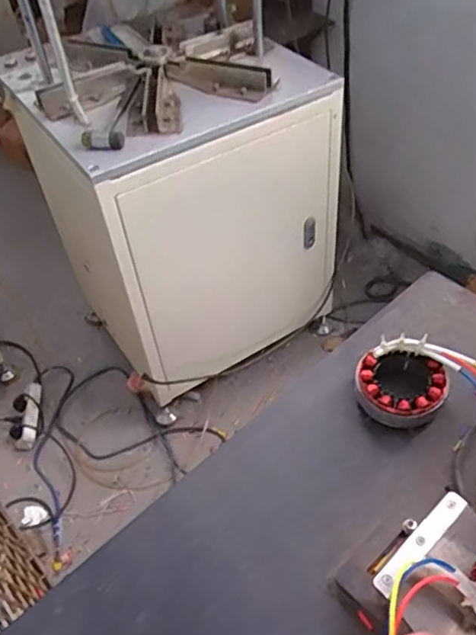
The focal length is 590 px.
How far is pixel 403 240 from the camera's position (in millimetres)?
1930

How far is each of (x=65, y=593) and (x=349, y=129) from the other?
1.663 m

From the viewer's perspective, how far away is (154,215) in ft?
3.644

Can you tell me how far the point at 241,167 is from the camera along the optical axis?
3.792ft

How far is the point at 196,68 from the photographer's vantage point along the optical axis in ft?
4.009

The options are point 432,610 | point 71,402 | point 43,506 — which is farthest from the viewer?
point 71,402

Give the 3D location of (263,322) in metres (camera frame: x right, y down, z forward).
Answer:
(0.065, 0.014, 1.496)

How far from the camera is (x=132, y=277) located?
1.198 metres

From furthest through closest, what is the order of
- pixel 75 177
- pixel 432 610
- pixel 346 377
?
pixel 75 177
pixel 346 377
pixel 432 610

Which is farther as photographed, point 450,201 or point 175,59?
point 450,201

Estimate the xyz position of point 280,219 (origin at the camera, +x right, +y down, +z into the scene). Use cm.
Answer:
(9.5, -21.8, 130.2)

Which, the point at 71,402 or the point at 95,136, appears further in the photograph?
the point at 71,402

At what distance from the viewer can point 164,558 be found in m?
0.503

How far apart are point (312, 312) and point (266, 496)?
107.5 centimetres

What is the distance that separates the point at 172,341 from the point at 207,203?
34.5cm

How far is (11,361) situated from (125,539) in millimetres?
1317

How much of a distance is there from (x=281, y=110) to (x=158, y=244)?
0.349 m

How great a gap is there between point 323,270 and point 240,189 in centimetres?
39.0

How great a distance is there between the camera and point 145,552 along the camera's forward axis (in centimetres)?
50.9

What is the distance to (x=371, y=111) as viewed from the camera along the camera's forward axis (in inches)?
71.25

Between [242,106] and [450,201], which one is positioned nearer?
[242,106]

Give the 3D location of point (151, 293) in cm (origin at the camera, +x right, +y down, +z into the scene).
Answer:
(-18.0, -5.1, 123.7)

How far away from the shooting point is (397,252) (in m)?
1.904
